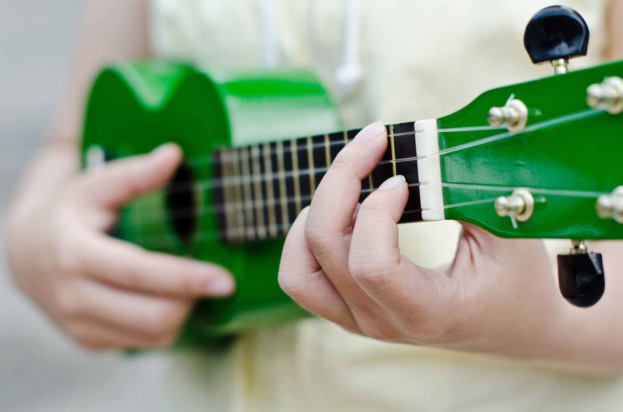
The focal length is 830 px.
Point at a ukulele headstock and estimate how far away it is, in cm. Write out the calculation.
Position in the image: (543, 155)
Edge pixels: (543, 9), (571, 302)
Span in pixels = √((571 - 543)² + (302 - 9)²) = 294 px
Physical span ≈ 10.3 cm
Depth = focal length · physical span / span in pixels = 830 · 10.3 / 294 = 29.1 cm
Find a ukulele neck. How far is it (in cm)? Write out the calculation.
Position in the image: (298, 175)
Edge pixels: (212, 199), (436, 149)
Span in pixels = √((436 - 212)² + (199 - 149)²) = 230 px
Physical span ≈ 10.9 cm
Depth = focal length · physical span / span in pixels = 830 · 10.9 / 230 = 39.3 cm
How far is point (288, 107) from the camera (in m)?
0.454
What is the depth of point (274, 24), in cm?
46.5
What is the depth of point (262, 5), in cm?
46.6
